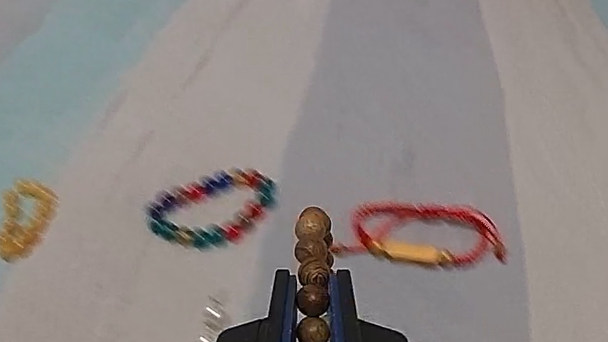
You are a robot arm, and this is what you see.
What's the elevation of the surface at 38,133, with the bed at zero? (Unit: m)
About 0.000 m.
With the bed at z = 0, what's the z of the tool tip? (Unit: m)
About 0.117 m.
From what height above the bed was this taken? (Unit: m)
About 0.237 m.
